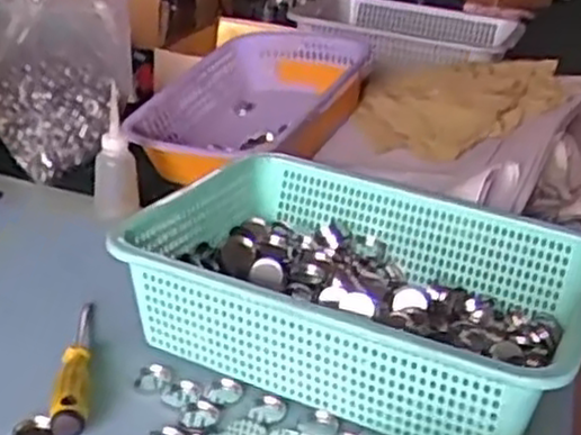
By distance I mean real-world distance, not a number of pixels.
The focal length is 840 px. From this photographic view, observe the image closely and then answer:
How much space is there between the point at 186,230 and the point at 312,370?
0.739 feet

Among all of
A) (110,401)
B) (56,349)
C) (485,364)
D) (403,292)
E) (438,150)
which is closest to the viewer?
(485,364)

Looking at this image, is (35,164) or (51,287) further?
(35,164)

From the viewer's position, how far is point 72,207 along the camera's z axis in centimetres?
110.3

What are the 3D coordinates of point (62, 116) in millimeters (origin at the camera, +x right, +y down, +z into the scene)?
(-314, -139, 1156)

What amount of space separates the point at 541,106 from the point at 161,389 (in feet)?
2.49

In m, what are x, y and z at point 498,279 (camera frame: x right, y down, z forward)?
(0.215, 0.064, 0.867)

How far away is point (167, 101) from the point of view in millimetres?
1238

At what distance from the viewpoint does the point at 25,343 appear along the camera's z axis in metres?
1.04

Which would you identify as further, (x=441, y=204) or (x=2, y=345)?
(x=2, y=345)

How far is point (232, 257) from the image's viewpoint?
0.85 m

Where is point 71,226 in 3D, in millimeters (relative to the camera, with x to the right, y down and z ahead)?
(-276, 11, 1058)

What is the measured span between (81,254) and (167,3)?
79.2 cm

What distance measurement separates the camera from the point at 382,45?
155.8 centimetres

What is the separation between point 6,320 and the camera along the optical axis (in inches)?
41.05

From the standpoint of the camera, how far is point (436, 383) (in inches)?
24.98

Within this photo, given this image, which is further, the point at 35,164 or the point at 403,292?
the point at 35,164

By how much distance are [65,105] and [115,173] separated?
206 mm

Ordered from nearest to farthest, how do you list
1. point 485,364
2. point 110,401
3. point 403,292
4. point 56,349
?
point 485,364, point 110,401, point 403,292, point 56,349

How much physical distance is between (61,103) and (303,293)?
0.51 meters

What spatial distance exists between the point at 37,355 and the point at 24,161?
0.28 m

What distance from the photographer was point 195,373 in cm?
76.8

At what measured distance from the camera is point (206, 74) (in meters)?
1.34
